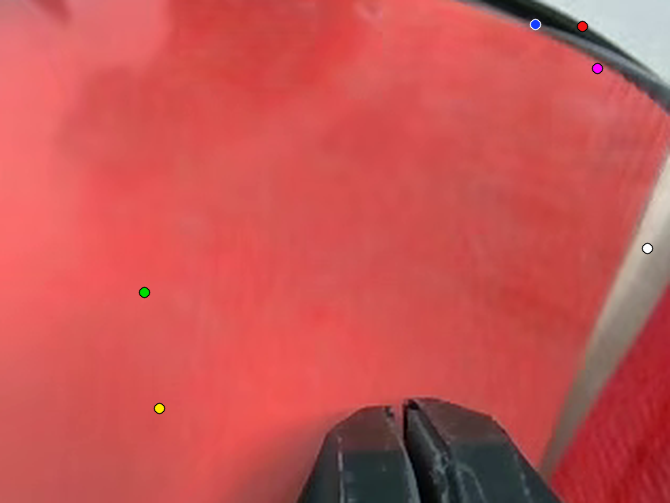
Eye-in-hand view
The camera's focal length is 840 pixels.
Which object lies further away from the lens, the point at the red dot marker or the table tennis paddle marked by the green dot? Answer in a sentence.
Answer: The point at the red dot marker is further.
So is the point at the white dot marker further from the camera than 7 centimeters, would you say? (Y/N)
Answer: Y
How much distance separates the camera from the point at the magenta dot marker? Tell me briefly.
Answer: Somewhere near 15.9 centimeters.
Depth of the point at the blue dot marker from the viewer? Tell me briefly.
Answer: Depth: 17.2 centimeters.
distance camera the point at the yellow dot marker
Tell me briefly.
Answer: Approximately 10.5 centimeters.
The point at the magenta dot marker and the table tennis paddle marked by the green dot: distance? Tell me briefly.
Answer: Straight line: 9.5 centimeters.
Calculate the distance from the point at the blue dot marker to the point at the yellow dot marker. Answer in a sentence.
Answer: I get 11.3 centimeters.
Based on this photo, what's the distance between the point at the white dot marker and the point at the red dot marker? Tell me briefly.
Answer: Around 6.8 centimeters.
